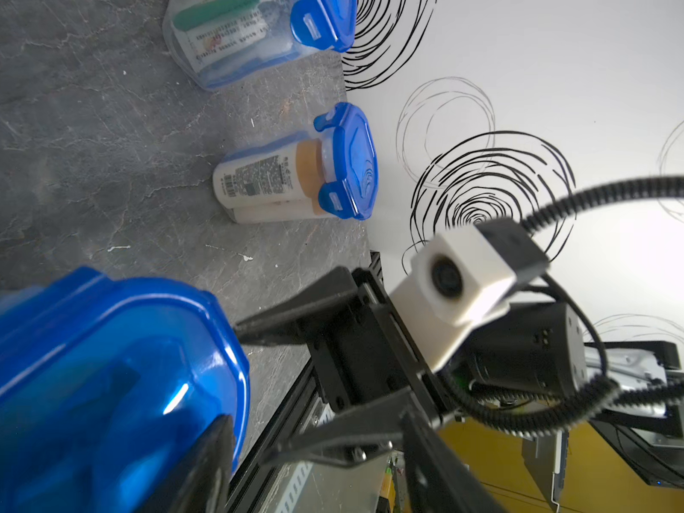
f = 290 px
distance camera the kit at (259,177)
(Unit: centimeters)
24.8 cm
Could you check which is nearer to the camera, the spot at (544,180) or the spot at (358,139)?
The spot at (358,139)
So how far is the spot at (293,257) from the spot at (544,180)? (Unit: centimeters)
51.7 cm
